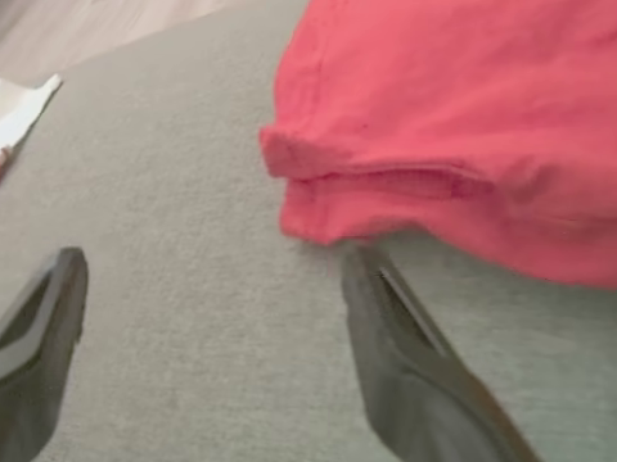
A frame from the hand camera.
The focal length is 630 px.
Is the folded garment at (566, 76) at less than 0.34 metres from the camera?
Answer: yes
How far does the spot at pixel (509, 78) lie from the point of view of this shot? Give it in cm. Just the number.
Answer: 19.5
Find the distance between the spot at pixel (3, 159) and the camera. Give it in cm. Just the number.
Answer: 40.3
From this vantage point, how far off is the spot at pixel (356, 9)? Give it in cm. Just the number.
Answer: 24.1
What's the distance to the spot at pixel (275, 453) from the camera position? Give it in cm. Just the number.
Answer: 19.7
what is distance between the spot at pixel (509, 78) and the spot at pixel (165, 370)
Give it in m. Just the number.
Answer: 0.152
